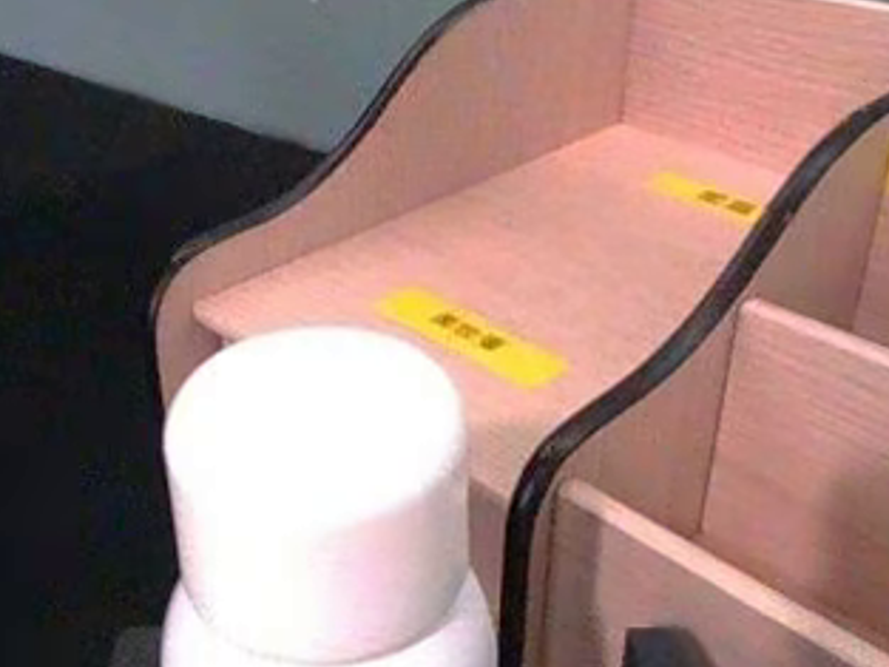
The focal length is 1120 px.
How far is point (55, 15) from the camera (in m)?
0.681
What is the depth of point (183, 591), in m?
0.151
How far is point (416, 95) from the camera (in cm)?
29.7
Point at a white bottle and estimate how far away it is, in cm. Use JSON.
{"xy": [330, 648], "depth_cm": 12.6}
